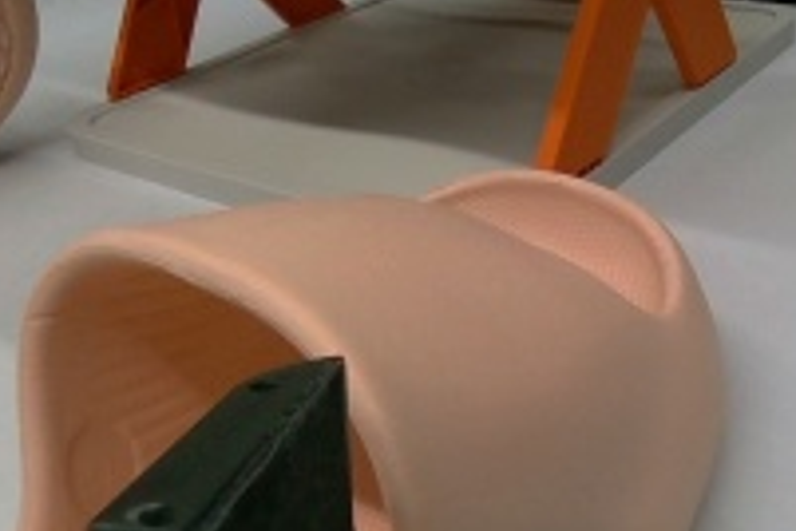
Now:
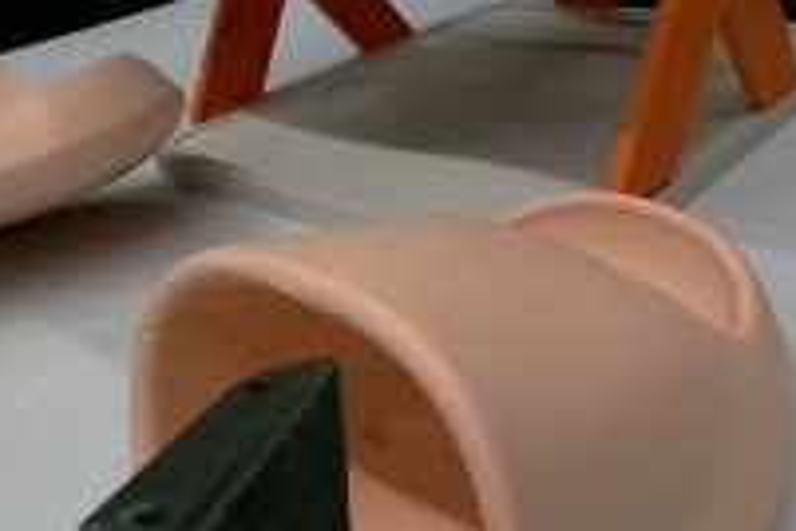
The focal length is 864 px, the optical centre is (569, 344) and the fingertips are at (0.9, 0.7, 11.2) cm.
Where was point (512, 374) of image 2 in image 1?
[423, 359]
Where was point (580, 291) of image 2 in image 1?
[497, 271]
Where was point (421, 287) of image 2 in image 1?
[327, 270]
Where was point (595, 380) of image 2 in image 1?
[511, 363]
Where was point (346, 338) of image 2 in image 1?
[244, 324]
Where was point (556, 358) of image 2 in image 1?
[469, 341]
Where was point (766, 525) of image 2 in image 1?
[693, 505]
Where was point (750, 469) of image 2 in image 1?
[677, 450]
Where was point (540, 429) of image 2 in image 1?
[452, 415]
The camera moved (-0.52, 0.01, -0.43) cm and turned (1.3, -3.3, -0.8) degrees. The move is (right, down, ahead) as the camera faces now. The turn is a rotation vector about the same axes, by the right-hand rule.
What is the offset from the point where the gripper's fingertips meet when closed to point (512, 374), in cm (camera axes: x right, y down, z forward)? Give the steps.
In image 1: (423, 359)
Lens distortion: small
Corrected for the turn = (423, 359) rotated by (-1.3, 3.3, 0.8) degrees = (473, 377)
Shift in x = 473 − 512 = -39 px
Pixels from centre = 473 − 569 = -96 px
Depth = (focal length × move right − pixels from centre × move ahead) / shift = (864 × (-0.52) − (-96) × (-0.43)) / (-39) = (-449.28 − 41.28) / (-39) = -490.56 / (-39) = 12.6 cm
Right of the camera = (x − centre x) × depth / focal length = (512 − 569) × 12.6 / 864 = -0.8 cm
Down from the camera = (y − centre y) × depth / focal length = (374 − 344) × 12.6 / 864 = 0.4 cm
From the fingertips = (right, down, depth) − fingertips = (-0.8, 0.4, 12.6) − (0.9, 0.7, 11.2) = (-1.7, -0.3, 1.4) cm
Would closing now pinch that exact spot? maybe
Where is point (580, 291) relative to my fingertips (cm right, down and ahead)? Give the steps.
In image 1: (497, 271)
Lens distortion: small
Corrected for the turn = (497, 271) rotated by (-1.3, 3.3, 0.8) degrees = (548, 290)
Shift in x = 548 − 580 = -32 px
Pixels from centre = 548 − 569 = -21 px
Depth = (focal length × move right − pixels from centre × move ahead) / shift = (864 × (-0.52) − (-21) × (-0.43)) / (-32) = (-449.28 − 9.03) / (-32) = -458.31 / (-32) = 14.3 cm
Right of the camera = (x − centre x) × depth / focal length = (580 − 569) × 14.3 / 864 = 0.2 cm
Down from the camera = (y − centre y) × depth / focal length = (291 − 344) × 14.3 / 864 = -0.9 cm
From the fingertips = (right, down, depth) − fingertips = (0.2, -0.9, 14.3) − (0.9, 0.7, 11.2) = (-0.7, -1.6, 3.1) cm
Would closing now pinch that exact spot? no
